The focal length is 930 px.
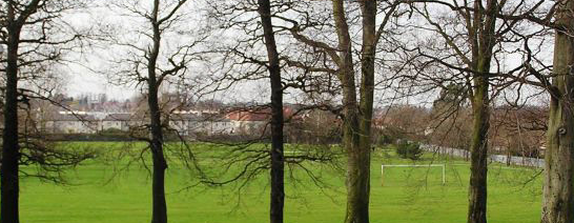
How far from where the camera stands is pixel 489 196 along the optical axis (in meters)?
73.4

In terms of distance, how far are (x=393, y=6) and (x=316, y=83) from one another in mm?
8035

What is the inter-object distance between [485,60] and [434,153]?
10874 mm

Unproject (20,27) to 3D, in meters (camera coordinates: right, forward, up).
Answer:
(-8.42, 29.25, 2.64)

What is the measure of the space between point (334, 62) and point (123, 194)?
51725mm

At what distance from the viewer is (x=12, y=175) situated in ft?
102

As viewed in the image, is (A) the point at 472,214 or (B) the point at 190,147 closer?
(A) the point at 472,214

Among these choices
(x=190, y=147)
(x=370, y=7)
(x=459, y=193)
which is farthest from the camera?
(x=459, y=193)

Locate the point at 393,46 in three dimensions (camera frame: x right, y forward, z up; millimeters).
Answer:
(2266, 19846, 1374)

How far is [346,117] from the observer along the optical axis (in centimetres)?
2715

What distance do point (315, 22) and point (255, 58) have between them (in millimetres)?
2539

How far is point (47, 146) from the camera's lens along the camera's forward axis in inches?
1321

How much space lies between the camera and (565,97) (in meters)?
16.2

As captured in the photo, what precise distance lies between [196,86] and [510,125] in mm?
8433

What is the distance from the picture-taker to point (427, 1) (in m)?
15.6

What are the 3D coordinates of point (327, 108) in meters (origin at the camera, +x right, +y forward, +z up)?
(1.12, 25.92, 0.07)

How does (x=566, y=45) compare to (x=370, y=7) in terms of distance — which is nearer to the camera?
(x=566, y=45)

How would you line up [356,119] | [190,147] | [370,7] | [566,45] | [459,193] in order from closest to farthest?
[566,45], [370,7], [356,119], [190,147], [459,193]

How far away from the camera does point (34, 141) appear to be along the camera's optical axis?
3301 cm

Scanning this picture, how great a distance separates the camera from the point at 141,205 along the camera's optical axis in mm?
62825

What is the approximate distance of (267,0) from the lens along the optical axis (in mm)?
21783

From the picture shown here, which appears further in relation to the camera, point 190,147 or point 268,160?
point 190,147

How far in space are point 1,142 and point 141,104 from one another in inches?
328
